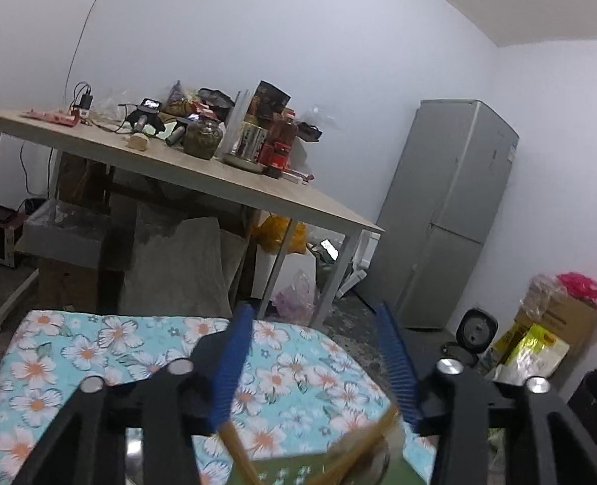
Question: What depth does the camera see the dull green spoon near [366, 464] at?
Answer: About 171 millimetres from the camera.

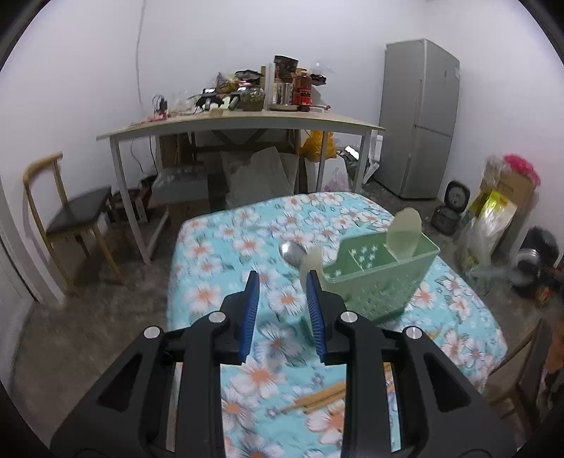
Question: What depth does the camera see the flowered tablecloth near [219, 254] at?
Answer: About 418 millimetres from the camera.

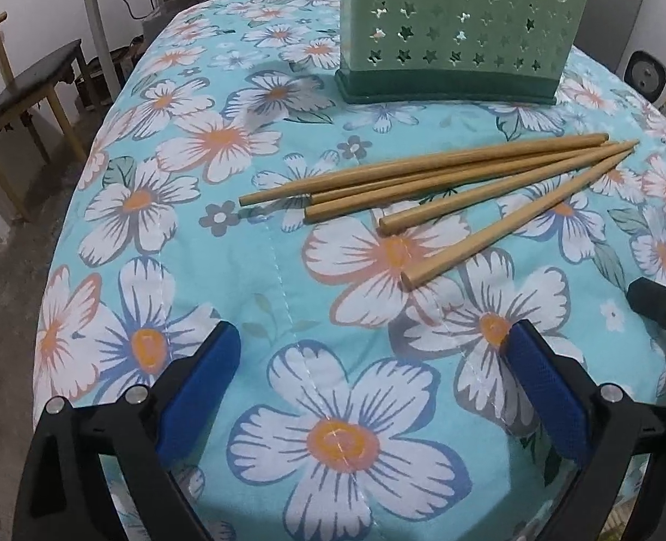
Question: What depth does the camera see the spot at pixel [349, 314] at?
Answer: About 116 millimetres from the camera.

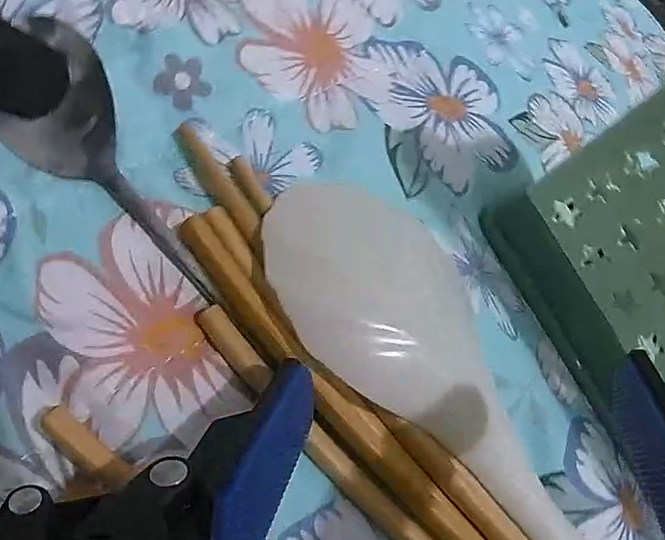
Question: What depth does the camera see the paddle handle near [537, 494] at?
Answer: About 145 millimetres from the camera.

